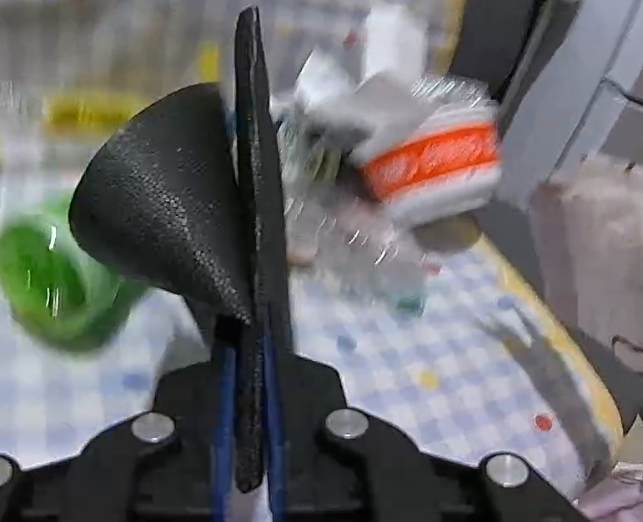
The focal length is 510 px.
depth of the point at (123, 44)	0.380 m
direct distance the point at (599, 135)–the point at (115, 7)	0.654 m
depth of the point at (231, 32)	0.400 m
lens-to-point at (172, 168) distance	0.113 m
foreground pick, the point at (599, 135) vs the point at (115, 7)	the point at (115, 7)
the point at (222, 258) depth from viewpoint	0.110 m
